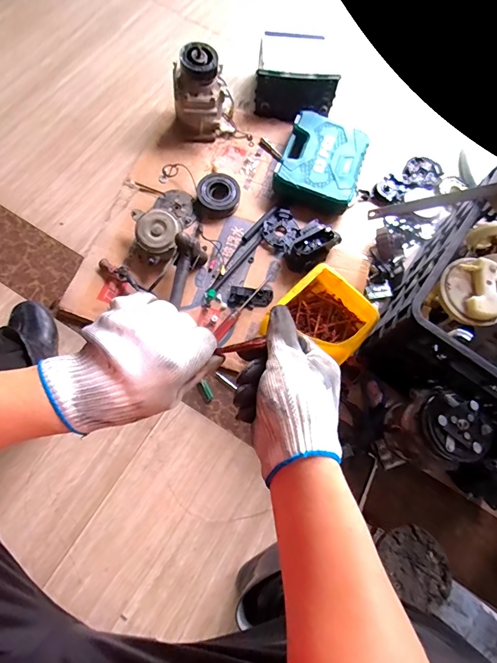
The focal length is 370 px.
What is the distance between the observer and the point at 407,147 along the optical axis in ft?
3.441

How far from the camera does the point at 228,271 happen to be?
34.63 inches

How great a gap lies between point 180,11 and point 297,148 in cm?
73.6

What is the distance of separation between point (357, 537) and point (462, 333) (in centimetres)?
71.8

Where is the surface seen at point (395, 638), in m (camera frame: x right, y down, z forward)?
(0.088, 0.184, 0.224)

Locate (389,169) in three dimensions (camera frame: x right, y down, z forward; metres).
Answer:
(0.381, -0.437, 1.005)

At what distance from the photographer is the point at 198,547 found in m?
0.707

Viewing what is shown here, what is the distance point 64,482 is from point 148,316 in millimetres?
577

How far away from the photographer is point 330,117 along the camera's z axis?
1.042 metres

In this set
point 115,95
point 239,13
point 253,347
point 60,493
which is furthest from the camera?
point 239,13

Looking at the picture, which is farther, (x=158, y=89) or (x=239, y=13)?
(x=239, y=13)

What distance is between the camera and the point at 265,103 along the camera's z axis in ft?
3.329

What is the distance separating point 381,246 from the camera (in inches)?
35.10

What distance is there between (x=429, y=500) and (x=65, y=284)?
3.021ft

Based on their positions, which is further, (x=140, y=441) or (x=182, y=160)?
(x=182, y=160)

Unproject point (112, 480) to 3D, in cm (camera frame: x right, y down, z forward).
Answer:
(-26.8, 29.2, 73.0)

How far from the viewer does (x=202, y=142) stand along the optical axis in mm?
1011

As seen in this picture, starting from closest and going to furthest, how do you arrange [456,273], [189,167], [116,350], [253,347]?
[116,350]
[253,347]
[456,273]
[189,167]

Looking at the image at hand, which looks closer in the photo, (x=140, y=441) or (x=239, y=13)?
(x=140, y=441)

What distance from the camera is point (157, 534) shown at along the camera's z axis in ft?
2.321

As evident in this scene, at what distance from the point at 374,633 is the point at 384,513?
0.599 meters

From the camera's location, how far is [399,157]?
1.031 metres

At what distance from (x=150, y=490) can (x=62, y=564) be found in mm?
192
